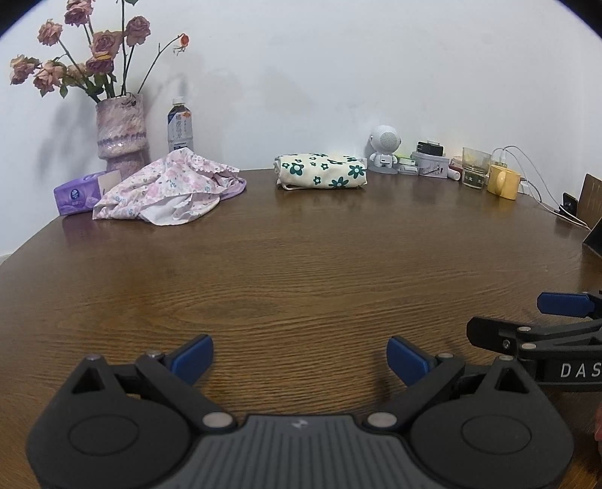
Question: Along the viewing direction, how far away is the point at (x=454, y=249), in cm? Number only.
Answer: 30.8

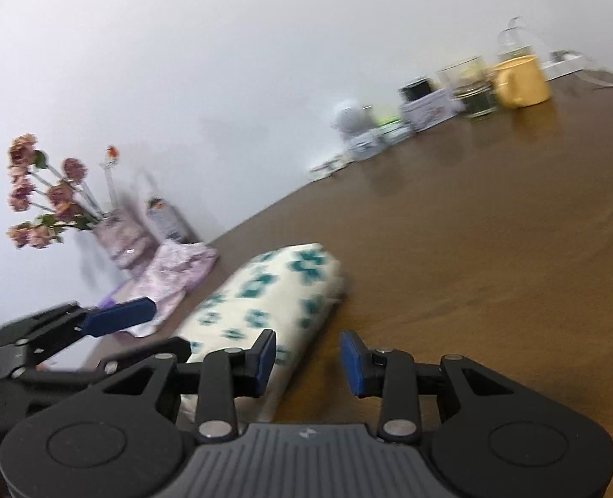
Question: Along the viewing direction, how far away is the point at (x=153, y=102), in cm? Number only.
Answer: 67.7

